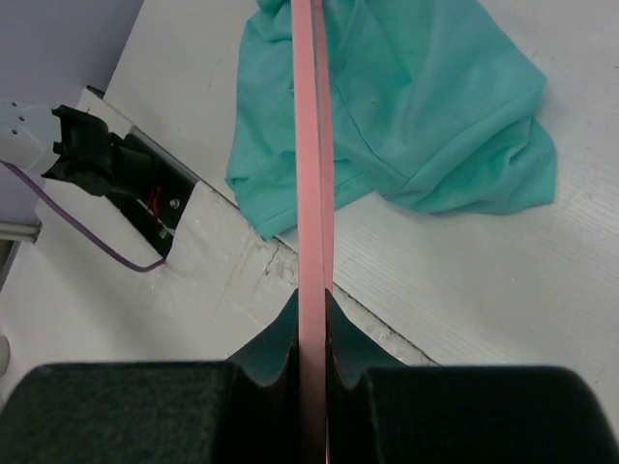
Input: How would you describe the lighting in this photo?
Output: Dim and somewhat dull
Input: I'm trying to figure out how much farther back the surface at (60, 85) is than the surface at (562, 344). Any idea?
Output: 0.393 m.
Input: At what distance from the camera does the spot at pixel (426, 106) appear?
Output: The camera is 0.327 m from the spot at pixel (426, 106).
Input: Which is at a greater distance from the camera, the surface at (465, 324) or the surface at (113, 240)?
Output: The surface at (113, 240) is more distant.
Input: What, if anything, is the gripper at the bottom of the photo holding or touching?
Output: It is holding a long, narrow pink object between its dark jaws.
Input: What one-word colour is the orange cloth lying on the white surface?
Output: Teal
